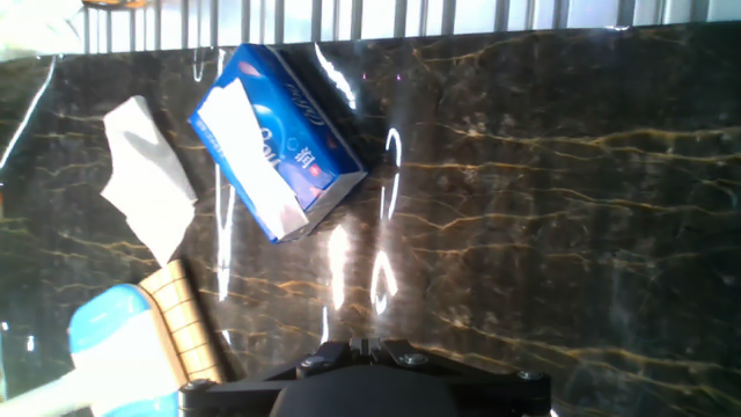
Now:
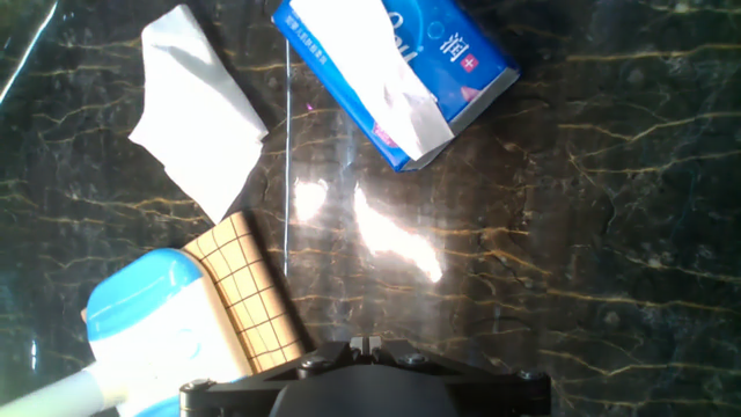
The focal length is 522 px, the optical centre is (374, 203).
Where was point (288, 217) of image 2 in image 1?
[213, 265]
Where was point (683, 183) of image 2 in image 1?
[475, 265]
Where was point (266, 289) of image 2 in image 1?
[195, 322]
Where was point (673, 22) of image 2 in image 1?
[467, 143]
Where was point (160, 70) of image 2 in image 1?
[119, 146]
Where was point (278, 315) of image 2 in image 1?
[204, 343]
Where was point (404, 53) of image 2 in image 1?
[271, 159]
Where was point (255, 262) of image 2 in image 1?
[187, 300]
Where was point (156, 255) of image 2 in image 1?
[119, 288]
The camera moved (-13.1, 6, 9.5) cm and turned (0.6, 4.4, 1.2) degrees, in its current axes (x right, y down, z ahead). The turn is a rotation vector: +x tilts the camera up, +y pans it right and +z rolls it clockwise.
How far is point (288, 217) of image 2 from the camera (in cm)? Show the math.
Same point in image 1: (213, 265)
Lens distortion: small
Corrected for the turn = (213, 265) rotated by (-0.6, -4.4, -1.2) degrees = (169, 276)
Shift in x = 169 - 288 = -119 px
Pixels from centre = 169 - 374 = -205 px
Depth = (focal length * move right - pixels from centre * move ahead) / shift = (522 * (-13.1) - (-205) * 9.5) / (-119) = (-6838.2 - (-1947.5)) / (-119) = -4890.7 / (-119) = 41.1 cm
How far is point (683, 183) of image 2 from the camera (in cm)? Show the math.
Same point in image 1: (475, 265)
Lens distortion: small
Corrected for the turn = (475, 265) rotated by (-0.6, -4.4, -1.2) degrees = (435, 268)
Shift in x = 435 - 683 = -248 px
Pixels from centre = 435 - 374 = 61 px
Depth = (focal length * move right - pixels from centre * move ahead) / shift = (522 * (-13.1) - 61 * 9.5) / (-248) = (-6838.2 - 579.5) / (-248) = -7417.7 / (-248) = 29.9 cm
